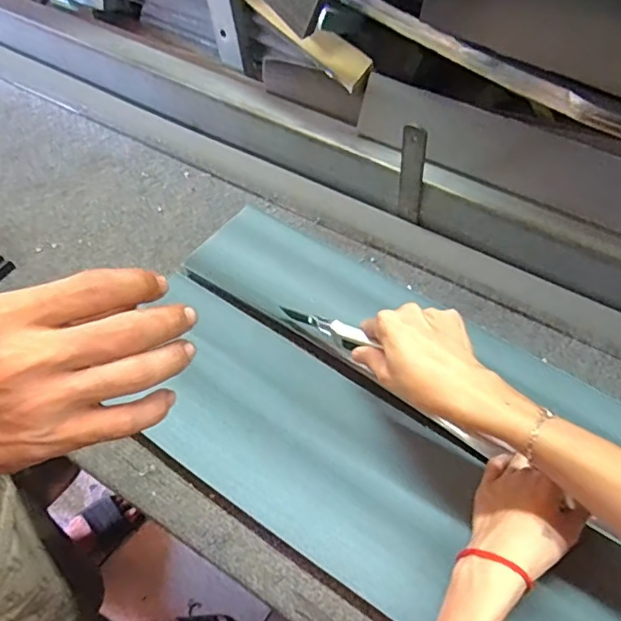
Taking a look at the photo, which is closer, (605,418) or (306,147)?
(605,418)

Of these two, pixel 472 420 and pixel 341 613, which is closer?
pixel 472 420

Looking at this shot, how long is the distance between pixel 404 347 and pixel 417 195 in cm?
26.1

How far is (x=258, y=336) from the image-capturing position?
53.4cm

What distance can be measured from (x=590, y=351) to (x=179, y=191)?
52.2 centimetres

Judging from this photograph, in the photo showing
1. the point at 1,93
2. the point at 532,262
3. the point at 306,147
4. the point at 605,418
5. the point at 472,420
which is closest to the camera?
the point at 472,420

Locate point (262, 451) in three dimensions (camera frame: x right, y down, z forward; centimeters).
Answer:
(-4.1, 12.2, 45.7)

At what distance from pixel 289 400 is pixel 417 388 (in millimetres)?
156

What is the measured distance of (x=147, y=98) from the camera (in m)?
0.783

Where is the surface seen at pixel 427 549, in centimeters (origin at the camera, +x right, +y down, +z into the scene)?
(9.1, 18.6, 40.4)

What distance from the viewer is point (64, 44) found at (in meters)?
0.795

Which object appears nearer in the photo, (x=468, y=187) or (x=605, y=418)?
(x=605, y=418)

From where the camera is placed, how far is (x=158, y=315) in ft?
0.937

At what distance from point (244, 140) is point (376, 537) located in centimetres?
52.0

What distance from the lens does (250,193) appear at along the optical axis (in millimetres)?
684

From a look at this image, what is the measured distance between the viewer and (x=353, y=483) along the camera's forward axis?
438 millimetres

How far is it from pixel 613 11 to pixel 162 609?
57.32 inches

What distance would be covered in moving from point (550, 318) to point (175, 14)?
664 millimetres

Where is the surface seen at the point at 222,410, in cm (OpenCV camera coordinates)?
(-7.9, 9.1, 48.3)

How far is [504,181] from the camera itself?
0.559 meters

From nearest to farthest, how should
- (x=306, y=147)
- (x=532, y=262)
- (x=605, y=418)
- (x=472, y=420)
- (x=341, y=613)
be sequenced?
(x=472, y=420) → (x=341, y=613) → (x=605, y=418) → (x=532, y=262) → (x=306, y=147)

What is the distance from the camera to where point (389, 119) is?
58.2 cm

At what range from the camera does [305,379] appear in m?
0.499
